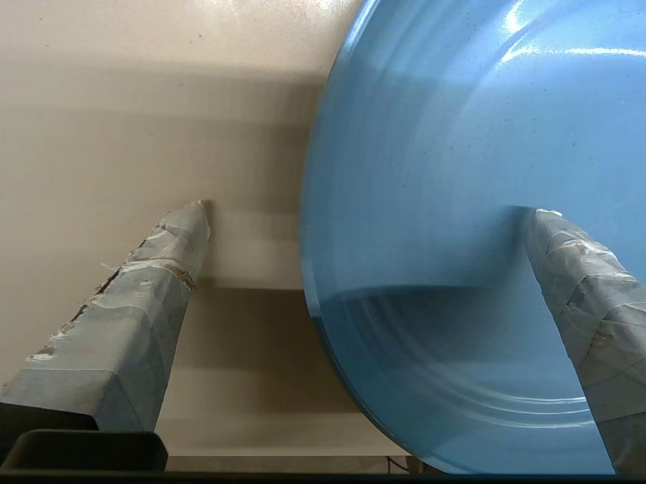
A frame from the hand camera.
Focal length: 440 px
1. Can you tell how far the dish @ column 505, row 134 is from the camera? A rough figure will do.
around 133 mm
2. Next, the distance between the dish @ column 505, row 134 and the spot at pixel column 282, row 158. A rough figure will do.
around 69 mm
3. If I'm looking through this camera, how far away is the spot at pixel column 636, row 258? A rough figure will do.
around 152 mm
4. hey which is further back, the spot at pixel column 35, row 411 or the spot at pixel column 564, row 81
the spot at pixel column 564, row 81
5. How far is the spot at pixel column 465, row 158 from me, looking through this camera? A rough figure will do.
around 133 mm
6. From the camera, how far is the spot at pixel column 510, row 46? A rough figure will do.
around 124 mm
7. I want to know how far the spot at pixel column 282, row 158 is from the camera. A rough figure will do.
around 132 mm
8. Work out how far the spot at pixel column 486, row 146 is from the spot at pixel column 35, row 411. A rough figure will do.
around 128 mm
